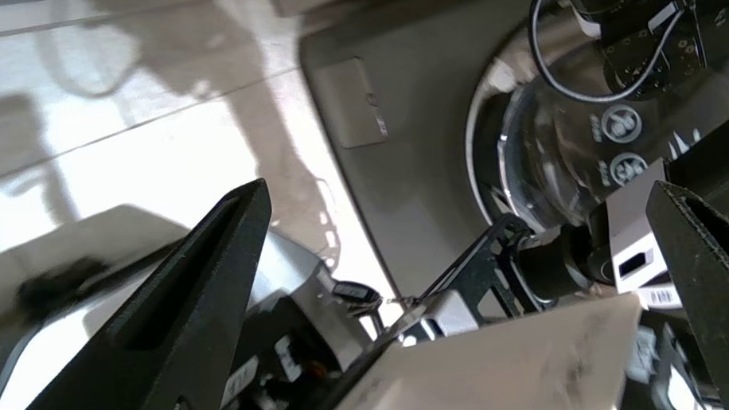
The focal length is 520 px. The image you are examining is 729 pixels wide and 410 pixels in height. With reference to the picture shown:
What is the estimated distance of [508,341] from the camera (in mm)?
360

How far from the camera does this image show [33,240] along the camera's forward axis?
685 millimetres

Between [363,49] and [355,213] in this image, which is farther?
[355,213]

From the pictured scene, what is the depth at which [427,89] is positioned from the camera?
2.918 feet

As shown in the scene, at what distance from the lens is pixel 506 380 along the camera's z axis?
31.6 centimetres

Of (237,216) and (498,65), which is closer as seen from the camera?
(237,216)

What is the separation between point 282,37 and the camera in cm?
103.8

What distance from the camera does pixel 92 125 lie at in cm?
75.6

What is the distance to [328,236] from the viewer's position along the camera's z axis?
1118 millimetres

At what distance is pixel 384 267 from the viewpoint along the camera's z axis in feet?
4.06

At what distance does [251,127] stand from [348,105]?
7.22 inches

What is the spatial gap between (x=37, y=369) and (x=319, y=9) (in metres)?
0.76

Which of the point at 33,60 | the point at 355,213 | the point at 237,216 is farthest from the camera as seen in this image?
the point at 355,213

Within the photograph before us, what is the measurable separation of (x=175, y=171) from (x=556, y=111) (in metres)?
0.60

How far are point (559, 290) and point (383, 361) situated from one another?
260 mm

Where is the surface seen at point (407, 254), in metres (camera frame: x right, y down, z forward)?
(0.097, 0.108, 1.137)

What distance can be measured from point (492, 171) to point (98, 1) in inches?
24.53

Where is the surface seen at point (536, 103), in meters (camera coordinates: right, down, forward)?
(0.268, -0.159, 0.790)

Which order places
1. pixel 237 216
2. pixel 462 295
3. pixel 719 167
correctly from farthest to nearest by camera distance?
pixel 462 295 → pixel 719 167 → pixel 237 216

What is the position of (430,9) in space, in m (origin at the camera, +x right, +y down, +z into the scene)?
(0.105, -0.308, 0.817)

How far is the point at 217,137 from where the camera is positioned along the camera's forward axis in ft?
3.00

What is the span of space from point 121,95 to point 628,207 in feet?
2.29

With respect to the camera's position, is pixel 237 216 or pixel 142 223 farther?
pixel 142 223
